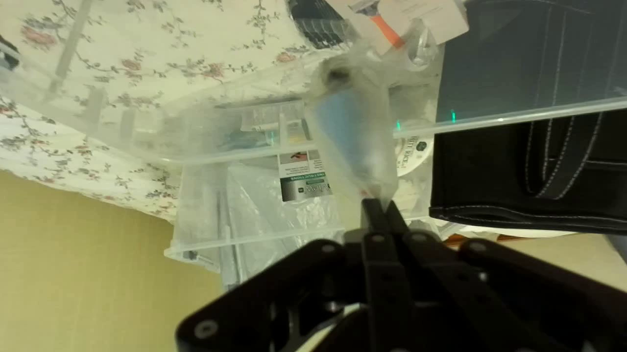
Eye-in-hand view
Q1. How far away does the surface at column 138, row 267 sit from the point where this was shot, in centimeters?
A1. 114.2 centimeters

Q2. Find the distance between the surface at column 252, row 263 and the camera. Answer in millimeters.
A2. 778 millimeters

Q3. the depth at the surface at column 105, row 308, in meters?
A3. 1.014 meters

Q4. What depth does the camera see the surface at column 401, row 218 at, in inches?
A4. 5.7 inches

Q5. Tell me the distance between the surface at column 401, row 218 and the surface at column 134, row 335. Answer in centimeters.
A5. 120.6 centimeters

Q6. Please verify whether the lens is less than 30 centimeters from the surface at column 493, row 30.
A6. no

